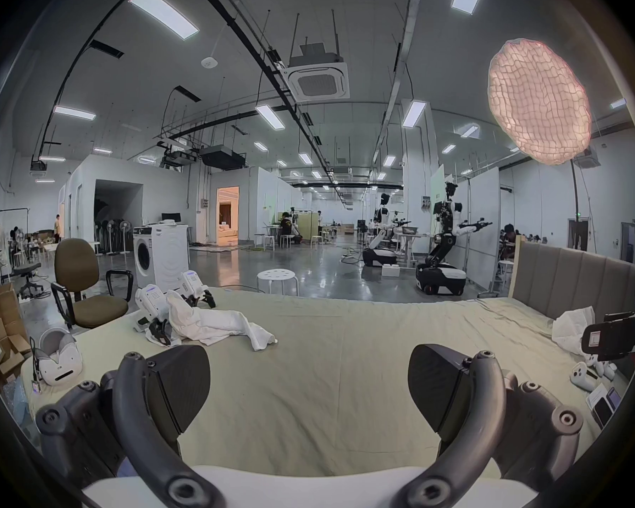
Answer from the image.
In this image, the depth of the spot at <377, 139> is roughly 623 centimeters.
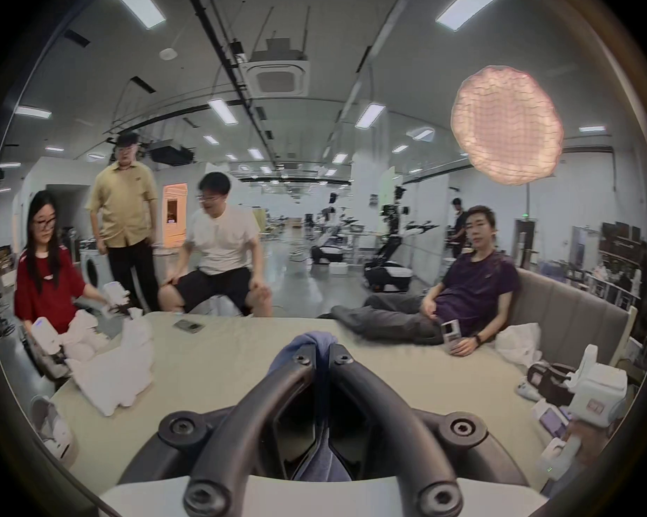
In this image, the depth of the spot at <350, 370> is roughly 8 centimeters.
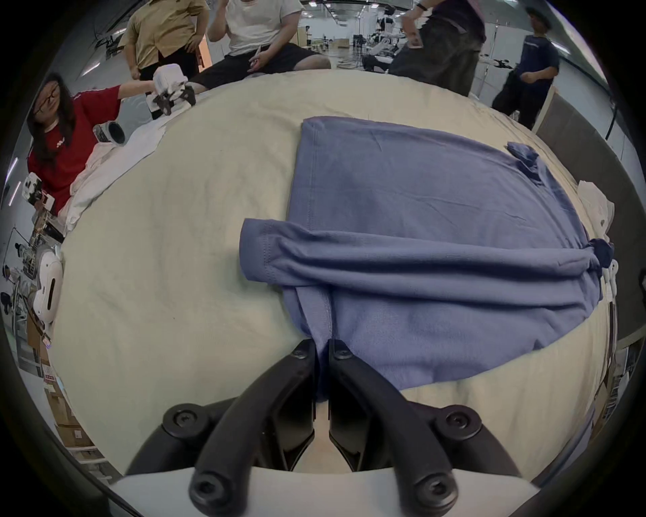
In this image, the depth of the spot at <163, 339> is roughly 11 centimeters.
